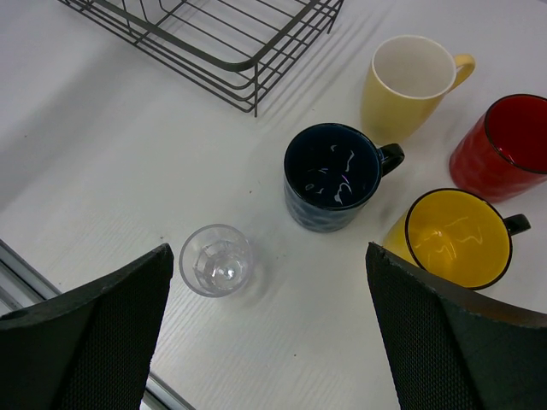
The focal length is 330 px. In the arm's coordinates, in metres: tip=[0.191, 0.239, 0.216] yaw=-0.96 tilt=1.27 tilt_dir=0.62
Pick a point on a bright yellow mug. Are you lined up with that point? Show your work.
Bright yellow mug: pixel (457, 238)
Spot straight below the gripper: (274, 305)
Gap right in the picture ≈ 0.184 m
Gap up in the picture ≈ 0.059 m
Picture right, in the arm's axes = (cos(yaw), sin(yaw)) = (cos(-0.96), sin(-0.96)) = (0.574, -0.819)
Picture up, in the arm's axes = (-sin(yaw), cos(yaw)) = (0.819, 0.574)
Move = gap right * picture right + gap up * picture up = 0.184 * (0.574, -0.819) + 0.059 * (0.819, 0.574) = (0.154, -0.117) m
Goal = tip + move = (0.191, 0.239) + (0.154, -0.117) = (0.345, 0.122) m
Distance to move = sqrt(0.154^2 + (-0.117)^2) = 0.193 m
Lined up (within 0.02 m)? 0.193 >= 0.02, so no
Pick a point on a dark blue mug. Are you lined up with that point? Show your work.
Dark blue mug: pixel (333, 175)
Spot straight below the gripper: (274, 305)
Gap right in the picture ≈ 0.066 m
Gap up in the picture ≈ 0.134 m
Picture right, in the arm's axes = (cos(yaw), sin(yaw)) = (cos(-0.96), sin(-0.96)) = (0.574, -0.819)
Picture up, in the arm's axes = (-sin(yaw), cos(yaw)) = (0.819, 0.574)
Move = gap right * picture right + gap up * picture up = 0.066 * (0.574, -0.819) + 0.134 * (0.819, 0.574) = (0.148, 0.023) m
Goal = tip + move = (0.191, 0.239) + (0.148, 0.023) = (0.339, 0.262) m
Distance to move = sqrt(0.148^2 + 0.023^2) = 0.150 m
Lined up (within 0.02 m)? 0.150 >= 0.02, so no
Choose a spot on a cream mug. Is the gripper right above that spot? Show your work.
Cream mug: pixel (406, 81)
Spot straight below the gripper: (274, 305)
Gap right in the picture ≈ 0.146 m
Gap up in the picture ≈ 0.225 m
Picture right, in the arm's axes = (cos(yaw), sin(yaw)) = (cos(-0.96), sin(-0.96)) = (0.574, -0.819)
Picture up, in the arm's axes = (-sin(yaw), cos(yaw)) = (0.819, 0.574)
Move = gap right * picture right + gap up * picture up = 0.146 * (0.574, -0.819) + 0.225 * (0.819, 0.574) = (0.268, 0.010) m
Goal = tip + move = (0.191, 0.239) + (0.268, 0.010) = (0.459, 0.249) m
Distance to move = sqrt(0.268^2 + 0.010^2) = 0.268 m
Lined up (within 0.02 m)? 0.268 >= 0.02, so no
